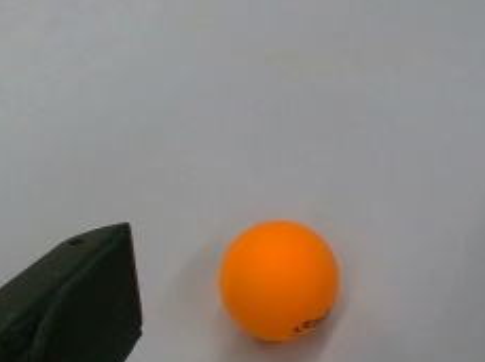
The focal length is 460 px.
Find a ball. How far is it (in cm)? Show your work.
Location: (278, 278)
Endpoints: (252, 226), (305, 332)
Size in pixels = sqrt((305 - 252)^2 + (332 - 226)^2) = 119 px
True size ≈ 3.8 cm
Depth = focal length * true size / size in pixels = 460 * 3.8 / 119 = 14.7 cm
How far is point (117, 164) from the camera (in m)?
0.194
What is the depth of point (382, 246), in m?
0.192
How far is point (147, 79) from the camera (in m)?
0.221
